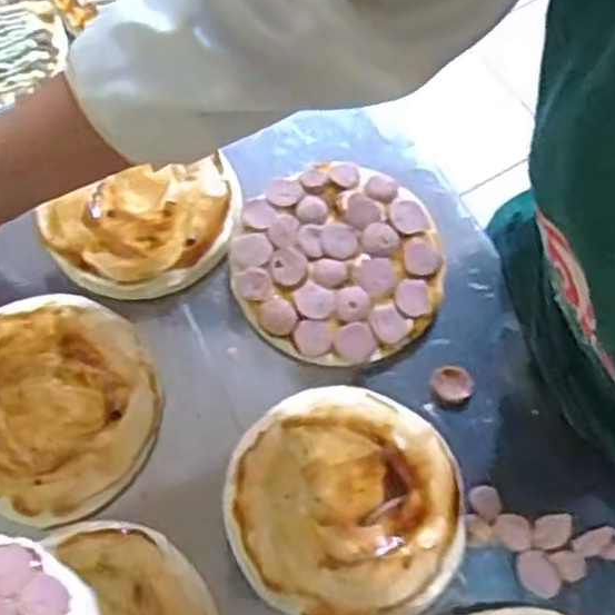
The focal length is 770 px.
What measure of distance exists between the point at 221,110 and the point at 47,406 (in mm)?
240

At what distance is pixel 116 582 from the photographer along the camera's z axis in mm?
476

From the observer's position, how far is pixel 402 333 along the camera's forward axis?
0.557 metres

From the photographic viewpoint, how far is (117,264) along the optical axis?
544 millimetres

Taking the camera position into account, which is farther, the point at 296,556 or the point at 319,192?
the point at 319,192

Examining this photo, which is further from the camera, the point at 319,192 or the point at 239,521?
the point at 319,192

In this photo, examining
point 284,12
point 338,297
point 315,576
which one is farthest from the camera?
point 338,297

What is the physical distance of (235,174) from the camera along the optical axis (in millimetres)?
586

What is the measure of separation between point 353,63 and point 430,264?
0.680 feet

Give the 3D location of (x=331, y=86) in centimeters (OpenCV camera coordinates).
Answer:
(1.1, -11.8, 40.7)

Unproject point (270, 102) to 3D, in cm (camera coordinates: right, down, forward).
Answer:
(-2.1, -11.1, 41.1)

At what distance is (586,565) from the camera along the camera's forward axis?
52.3cm

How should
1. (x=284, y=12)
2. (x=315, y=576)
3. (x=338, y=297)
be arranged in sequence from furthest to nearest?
1. (x=338, y=297)
2. (x=315, y=576)
3. (x=284, y=12)

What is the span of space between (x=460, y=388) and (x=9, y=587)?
1.046ft

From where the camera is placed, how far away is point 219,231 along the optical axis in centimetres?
56.6

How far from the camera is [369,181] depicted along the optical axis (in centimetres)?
59.0

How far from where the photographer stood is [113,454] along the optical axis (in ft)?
1.651

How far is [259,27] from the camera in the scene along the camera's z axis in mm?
389

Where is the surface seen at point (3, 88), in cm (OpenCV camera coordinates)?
(-28.5, -20.5, 68.0)

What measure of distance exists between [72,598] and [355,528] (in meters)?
0.190

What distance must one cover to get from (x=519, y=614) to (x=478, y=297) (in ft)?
0.686

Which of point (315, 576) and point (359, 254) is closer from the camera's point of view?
point (315, 576)

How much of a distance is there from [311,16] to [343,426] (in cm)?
26.5
